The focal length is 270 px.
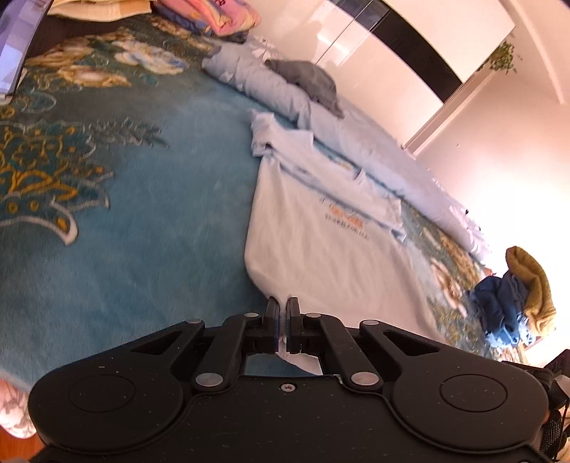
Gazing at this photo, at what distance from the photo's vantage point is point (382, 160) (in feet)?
2.263

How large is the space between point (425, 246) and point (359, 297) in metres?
0.402

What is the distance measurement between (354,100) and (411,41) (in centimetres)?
69.0

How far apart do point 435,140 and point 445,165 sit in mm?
539

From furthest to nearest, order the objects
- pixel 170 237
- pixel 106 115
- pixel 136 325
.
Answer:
pixel 106 115 → pixel 170 237 → pixel 136 325

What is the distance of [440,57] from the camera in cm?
146.6

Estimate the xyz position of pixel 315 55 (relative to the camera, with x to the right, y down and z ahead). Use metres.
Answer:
(0.184, -1.281, 1.547)

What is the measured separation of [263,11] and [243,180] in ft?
5.718

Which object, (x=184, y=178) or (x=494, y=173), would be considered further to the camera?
(x=494, y=173)

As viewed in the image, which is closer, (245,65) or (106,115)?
(106,115)

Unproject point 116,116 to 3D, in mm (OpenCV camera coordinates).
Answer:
(-208, -146, 245)

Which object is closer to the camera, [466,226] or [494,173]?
[466,226]

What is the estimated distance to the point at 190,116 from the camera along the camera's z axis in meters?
0.343

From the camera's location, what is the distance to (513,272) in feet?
1.585

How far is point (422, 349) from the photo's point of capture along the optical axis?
0.076 metres

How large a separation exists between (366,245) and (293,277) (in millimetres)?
181

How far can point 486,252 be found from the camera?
3.278 ft

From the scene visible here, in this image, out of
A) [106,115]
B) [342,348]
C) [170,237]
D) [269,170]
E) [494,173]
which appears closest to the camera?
[342,348]

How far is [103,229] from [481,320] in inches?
30.00

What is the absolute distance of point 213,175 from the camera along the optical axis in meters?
0.285

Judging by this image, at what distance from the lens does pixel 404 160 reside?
1001 millimetres

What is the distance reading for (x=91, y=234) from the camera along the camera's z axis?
150 millimetres

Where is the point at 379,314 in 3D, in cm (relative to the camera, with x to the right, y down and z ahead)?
(10.7, 9.1, 29.5)
